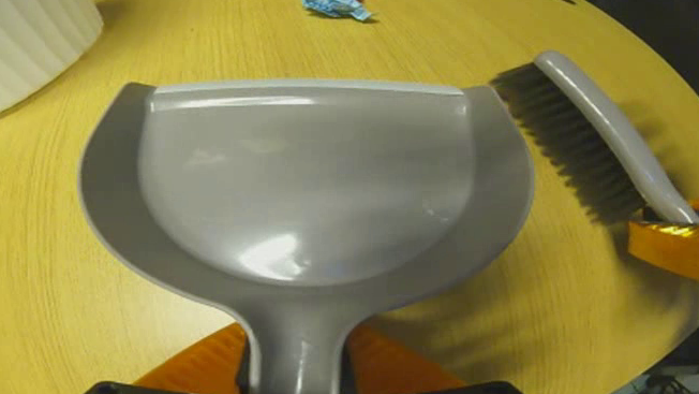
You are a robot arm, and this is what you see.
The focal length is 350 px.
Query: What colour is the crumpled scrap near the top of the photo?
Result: Blue and white
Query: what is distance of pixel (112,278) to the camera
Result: ~13.2 centimeters
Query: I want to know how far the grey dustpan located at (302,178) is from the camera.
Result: ~16.3 centimeters
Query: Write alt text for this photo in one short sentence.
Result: A gripper holds a dustpan over a table, with a brush to the right and a crumpled scrap at the top.
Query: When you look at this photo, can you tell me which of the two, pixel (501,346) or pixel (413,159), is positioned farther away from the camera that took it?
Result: pixel (413,159)
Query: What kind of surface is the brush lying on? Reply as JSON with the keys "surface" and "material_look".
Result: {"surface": "table", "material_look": "wood grain"}
